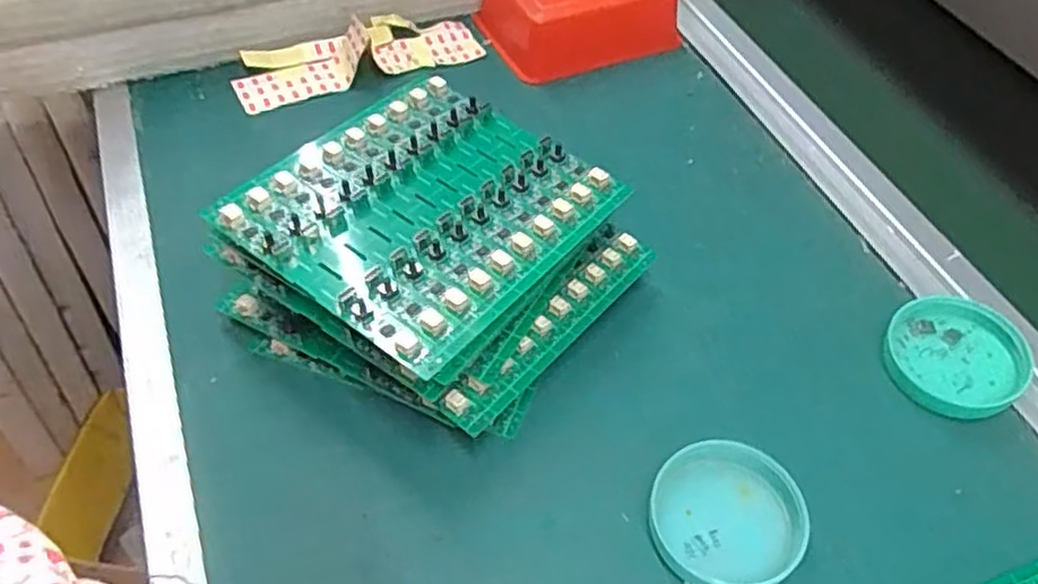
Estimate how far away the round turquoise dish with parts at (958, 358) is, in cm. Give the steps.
Opposite edges: (882, 358), (1032, 358)
Physical size ≈ 7.6 cm
Size in pixels = 1032 - 882 = 150 px
Focal length ≈ 750 px
Depth = focal length * physical size / size in pixels = 750 * 7.6 / 150 = 38.0 cm
